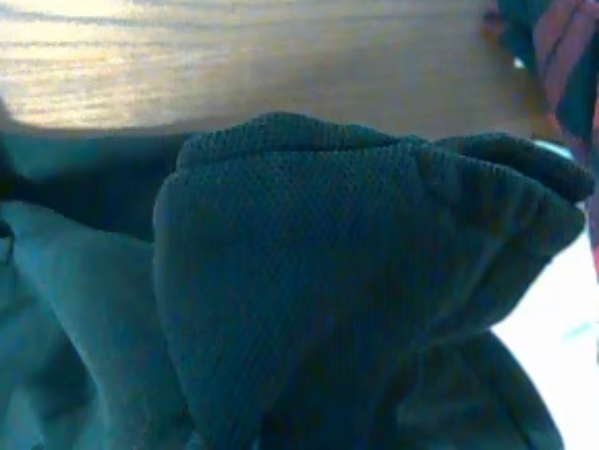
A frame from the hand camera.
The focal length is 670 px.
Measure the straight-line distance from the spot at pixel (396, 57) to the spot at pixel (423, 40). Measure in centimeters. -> Approximately 1.7 cm.
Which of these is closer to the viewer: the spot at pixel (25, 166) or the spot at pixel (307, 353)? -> The spot at pixel (307, 353).
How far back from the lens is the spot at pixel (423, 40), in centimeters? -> Approximately 37.5 cm.
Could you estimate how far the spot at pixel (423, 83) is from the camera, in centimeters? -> Approximately 37.2 cm.
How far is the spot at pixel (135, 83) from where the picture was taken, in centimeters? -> Approximately 38.1 cm.
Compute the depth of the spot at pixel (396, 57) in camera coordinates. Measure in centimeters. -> Approximately 37.5 cm.
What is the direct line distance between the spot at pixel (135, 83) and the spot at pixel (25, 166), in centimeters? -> Approximately 7.8 cm.
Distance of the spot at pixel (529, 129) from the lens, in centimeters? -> Approximately 36.5 cm.
